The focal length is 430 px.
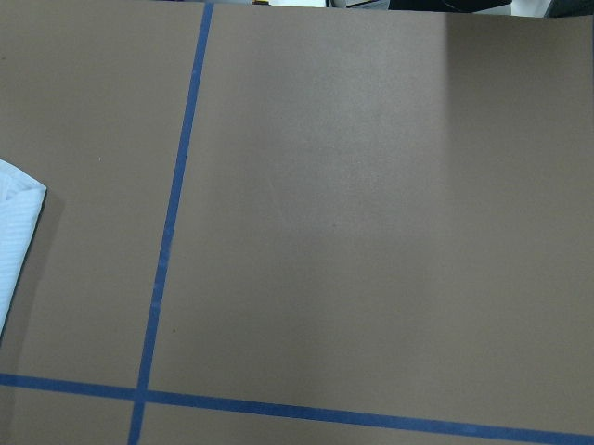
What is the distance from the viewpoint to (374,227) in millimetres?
399

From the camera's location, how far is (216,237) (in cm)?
40.4

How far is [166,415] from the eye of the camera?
0.370 metres

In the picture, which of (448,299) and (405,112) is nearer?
(448,299)

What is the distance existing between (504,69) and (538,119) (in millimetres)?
60

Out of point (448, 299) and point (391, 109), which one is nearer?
point (448, 299)

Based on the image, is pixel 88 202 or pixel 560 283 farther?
pixel 88 202

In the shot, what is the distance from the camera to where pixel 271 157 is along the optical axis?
1.378 feet

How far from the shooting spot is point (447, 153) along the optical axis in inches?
16.21

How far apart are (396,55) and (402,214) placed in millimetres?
168

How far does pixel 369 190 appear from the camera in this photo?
0.407 m

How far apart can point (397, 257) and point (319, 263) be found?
7.1 cm

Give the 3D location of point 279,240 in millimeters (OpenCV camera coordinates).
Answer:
(-17, 18, 401)

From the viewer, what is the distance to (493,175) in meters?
0.404

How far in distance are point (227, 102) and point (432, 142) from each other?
20.7cm

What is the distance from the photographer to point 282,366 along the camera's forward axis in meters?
0.375

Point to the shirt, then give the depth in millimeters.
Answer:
(14, 222), 406 millimeters

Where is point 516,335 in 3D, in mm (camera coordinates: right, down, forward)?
(189, 99, 371)
